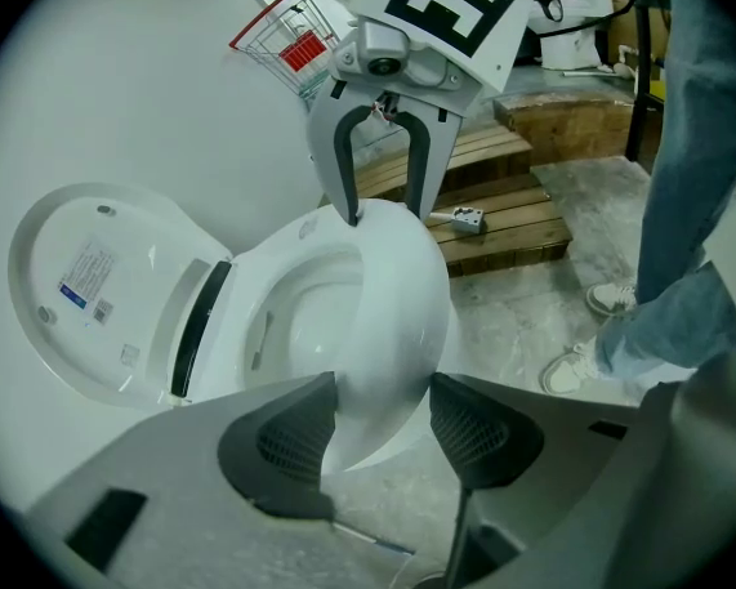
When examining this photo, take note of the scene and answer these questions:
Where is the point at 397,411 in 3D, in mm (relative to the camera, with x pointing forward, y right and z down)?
(95, 15, 62)

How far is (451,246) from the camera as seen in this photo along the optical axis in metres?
0.577

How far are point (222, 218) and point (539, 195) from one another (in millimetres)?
1080

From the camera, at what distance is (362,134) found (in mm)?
835

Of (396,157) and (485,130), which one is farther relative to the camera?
(396,157)

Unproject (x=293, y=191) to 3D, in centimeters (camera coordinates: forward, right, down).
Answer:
(83.9, -36.5, -48.5)

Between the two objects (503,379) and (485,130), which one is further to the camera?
(485,130)

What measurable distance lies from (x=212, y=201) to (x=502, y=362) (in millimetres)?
1026

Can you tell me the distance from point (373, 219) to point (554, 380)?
0.562 meters

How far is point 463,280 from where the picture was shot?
618mm

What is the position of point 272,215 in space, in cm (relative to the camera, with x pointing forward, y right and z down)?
(74.0, -40.1, -31.9)

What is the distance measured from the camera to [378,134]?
0.818 m

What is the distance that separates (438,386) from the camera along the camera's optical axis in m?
0.084

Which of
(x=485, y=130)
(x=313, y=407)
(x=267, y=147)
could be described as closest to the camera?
(x=313, y=407)

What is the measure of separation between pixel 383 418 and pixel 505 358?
0.538 metres

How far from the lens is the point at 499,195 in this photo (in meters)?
0.552

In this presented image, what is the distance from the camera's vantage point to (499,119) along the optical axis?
21.58 inches

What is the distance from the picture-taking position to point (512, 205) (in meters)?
0.512

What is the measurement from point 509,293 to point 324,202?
94.3cm

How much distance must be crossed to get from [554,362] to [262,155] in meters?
1.278

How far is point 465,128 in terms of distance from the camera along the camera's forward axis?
65.7 cm

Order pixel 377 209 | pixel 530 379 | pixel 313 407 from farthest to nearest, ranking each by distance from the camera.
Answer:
pixel 530 379 > pixel 377 209 > pixel 313 407

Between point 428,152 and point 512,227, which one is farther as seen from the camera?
point 512,227
